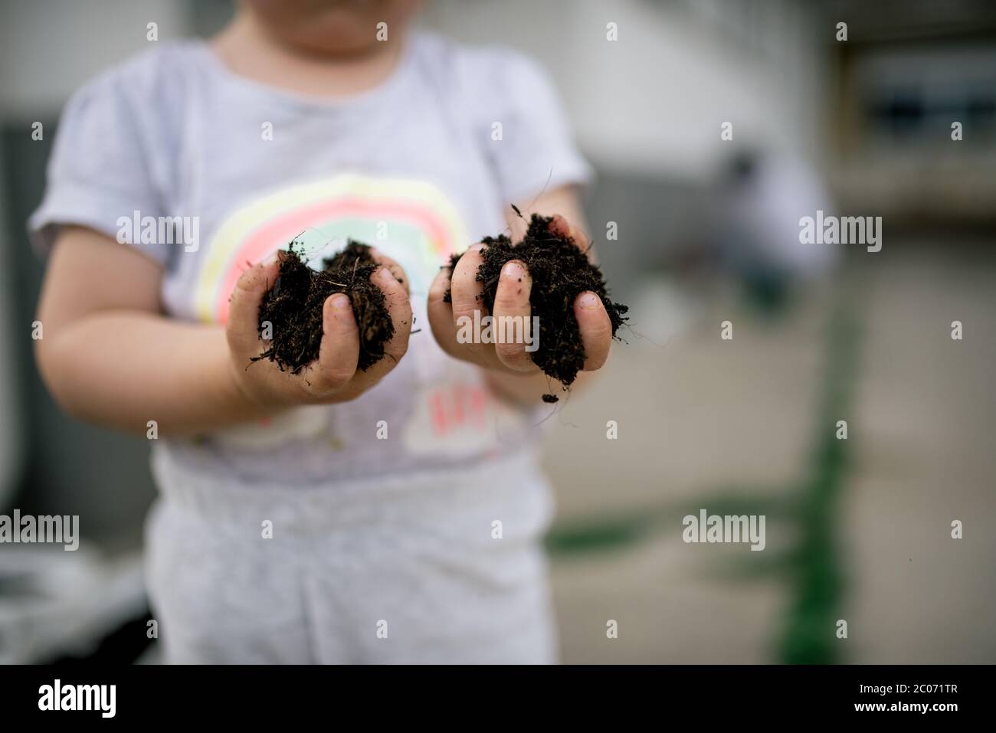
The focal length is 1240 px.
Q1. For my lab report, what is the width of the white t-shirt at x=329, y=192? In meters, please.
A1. ~0.314 meters

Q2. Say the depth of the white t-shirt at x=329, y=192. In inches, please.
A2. ~27.3 inches

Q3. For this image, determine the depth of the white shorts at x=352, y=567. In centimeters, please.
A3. ~69.7 centimeters

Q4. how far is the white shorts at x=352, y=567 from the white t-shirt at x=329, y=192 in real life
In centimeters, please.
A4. ~21.1 centimeters

